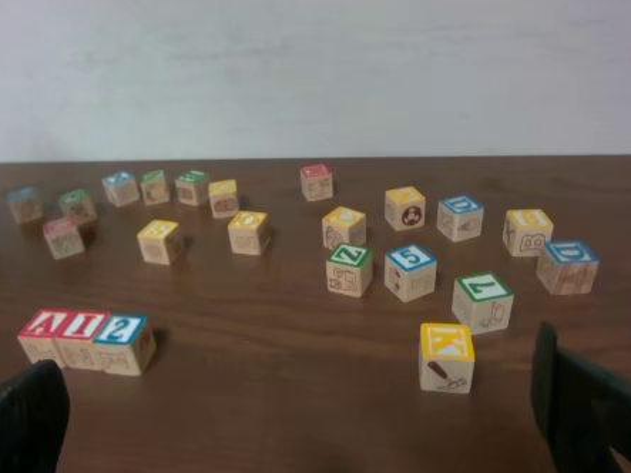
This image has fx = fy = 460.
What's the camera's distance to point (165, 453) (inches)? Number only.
10.7
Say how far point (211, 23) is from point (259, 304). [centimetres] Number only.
37.2
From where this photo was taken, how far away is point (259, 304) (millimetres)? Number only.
381
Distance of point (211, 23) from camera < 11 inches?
no
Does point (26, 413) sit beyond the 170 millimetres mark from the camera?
no
